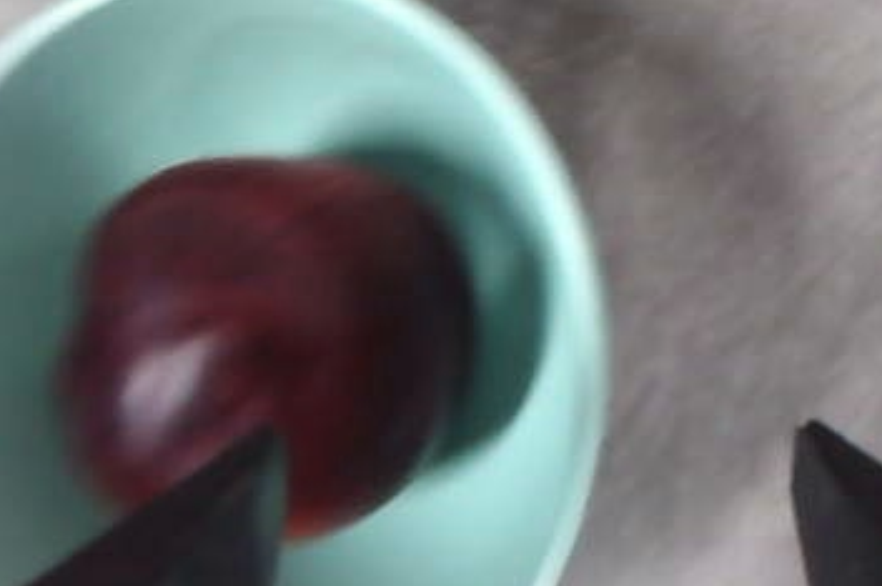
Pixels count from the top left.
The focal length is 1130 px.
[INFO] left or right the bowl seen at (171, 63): Left.
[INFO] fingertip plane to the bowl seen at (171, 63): 81 millimeters.
